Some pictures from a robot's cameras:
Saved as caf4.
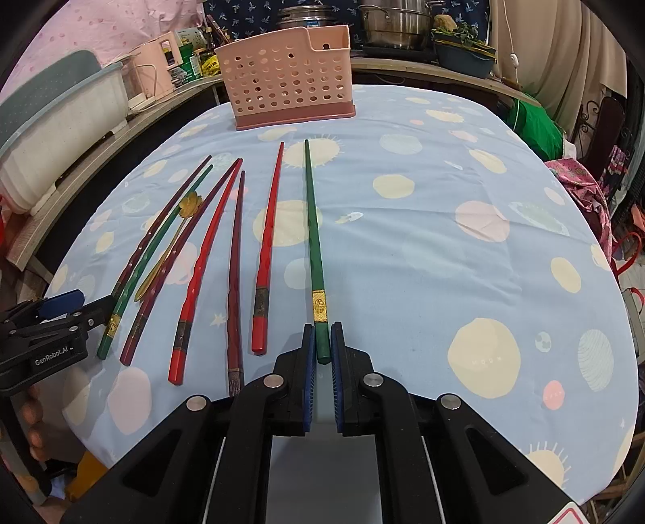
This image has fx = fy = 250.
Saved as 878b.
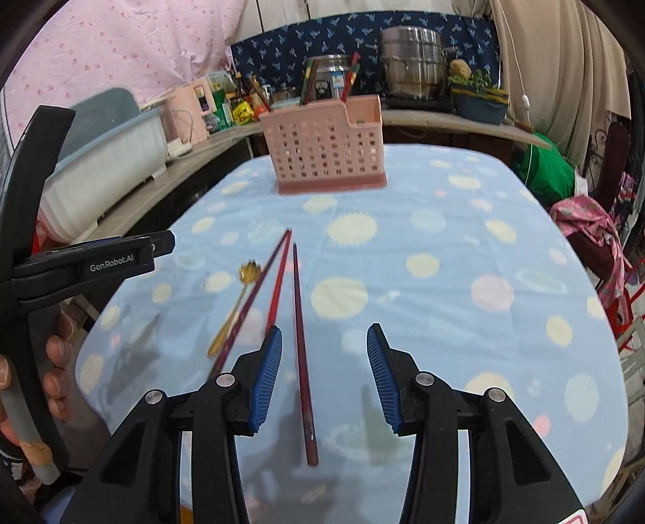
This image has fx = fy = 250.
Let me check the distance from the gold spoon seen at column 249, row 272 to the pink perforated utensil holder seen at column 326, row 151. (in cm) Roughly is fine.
21
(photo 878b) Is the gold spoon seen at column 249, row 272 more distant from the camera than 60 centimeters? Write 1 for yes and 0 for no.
0
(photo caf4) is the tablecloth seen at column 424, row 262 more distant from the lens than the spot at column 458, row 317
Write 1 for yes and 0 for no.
1
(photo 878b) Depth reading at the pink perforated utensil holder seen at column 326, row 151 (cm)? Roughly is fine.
35
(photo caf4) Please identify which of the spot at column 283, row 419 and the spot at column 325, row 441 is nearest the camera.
spot at column 283, row 419
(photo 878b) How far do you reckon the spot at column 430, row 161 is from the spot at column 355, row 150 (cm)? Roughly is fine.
20
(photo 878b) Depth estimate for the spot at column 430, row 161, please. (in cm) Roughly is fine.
44
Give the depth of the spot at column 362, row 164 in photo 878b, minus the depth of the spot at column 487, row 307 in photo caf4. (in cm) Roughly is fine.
23
